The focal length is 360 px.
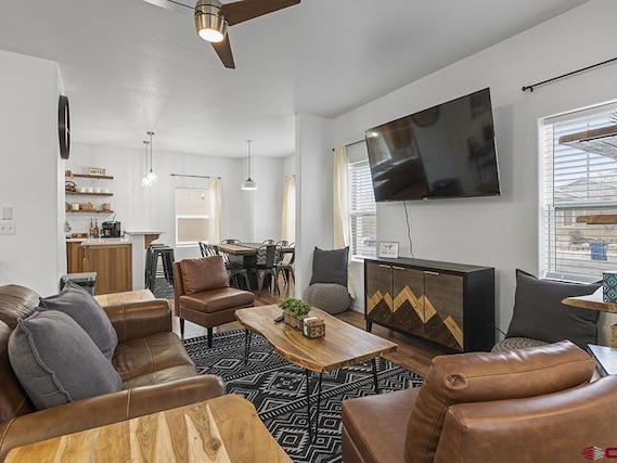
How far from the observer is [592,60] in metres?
2.43

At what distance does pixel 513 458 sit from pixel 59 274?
388 centimetres

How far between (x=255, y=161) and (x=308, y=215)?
3.78m

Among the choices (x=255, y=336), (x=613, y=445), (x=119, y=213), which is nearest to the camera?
(x=613, y=445)

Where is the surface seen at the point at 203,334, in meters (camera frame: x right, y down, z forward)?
(-1.14, 1.12, 3.92)

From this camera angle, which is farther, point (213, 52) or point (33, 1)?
point (213, 52)

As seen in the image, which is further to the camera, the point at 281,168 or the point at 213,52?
the point at 281,168

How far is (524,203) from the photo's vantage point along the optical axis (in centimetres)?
288

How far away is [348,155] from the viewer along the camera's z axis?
4965mm

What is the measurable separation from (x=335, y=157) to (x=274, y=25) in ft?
8.11

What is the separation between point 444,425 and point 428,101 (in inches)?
138

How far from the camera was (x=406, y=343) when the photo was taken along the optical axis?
3545 millimetres

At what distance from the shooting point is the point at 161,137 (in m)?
6.44

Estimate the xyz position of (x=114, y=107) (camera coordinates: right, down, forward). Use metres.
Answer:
(-2.57, -1.64, 4.80)

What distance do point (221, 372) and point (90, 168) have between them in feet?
19.6

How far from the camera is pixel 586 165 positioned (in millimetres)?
2542

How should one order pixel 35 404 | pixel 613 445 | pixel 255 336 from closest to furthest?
pixel 613 445 < pixel 35 404 < pixel 255 336

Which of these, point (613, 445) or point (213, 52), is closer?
point (613, 445)

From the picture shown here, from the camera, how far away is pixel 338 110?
4.85m

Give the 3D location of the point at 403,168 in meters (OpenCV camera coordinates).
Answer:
(1.01, -0.66, 3.76)

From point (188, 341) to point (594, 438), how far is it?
3.45 m

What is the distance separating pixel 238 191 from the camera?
8.67 meters

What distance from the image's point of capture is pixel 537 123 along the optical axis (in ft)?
9.09
